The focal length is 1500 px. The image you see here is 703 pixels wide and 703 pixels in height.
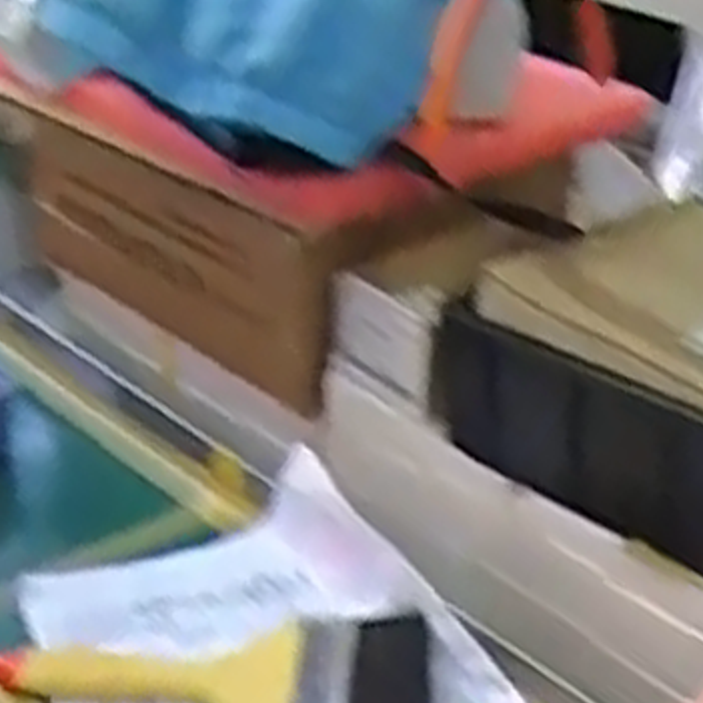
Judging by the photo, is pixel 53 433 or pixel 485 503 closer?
pixel 485 503

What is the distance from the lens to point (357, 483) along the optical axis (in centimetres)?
85.4

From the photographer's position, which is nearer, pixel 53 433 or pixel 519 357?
pixel 519 357

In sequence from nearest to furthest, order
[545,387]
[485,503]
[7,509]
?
[545,387]
[485,503]
[7,509]

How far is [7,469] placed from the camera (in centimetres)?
89.3

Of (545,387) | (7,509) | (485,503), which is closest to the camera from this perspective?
(545,387)

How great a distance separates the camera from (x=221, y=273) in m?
0.89

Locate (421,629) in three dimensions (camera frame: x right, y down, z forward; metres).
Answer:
(0.035, 0.140, 0.751)

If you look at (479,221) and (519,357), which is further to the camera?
(479,221)

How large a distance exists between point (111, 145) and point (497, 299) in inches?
12.52

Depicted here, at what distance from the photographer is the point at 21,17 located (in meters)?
0.93

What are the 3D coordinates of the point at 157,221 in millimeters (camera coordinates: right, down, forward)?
(-118, -79, 919)

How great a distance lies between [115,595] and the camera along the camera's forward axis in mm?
796

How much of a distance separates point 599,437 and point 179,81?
279 millimetres

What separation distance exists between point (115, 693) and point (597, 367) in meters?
0.28

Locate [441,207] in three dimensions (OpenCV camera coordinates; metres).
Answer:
(0.051, -0.082, 0.856)

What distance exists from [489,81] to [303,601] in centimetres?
31.2

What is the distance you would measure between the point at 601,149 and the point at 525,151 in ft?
0.27

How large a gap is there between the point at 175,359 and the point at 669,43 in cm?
45.2

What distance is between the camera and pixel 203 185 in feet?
2.88

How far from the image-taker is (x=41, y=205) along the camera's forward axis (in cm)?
102.8

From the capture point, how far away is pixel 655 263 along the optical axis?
78.4 cm

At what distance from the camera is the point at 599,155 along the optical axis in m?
0.95
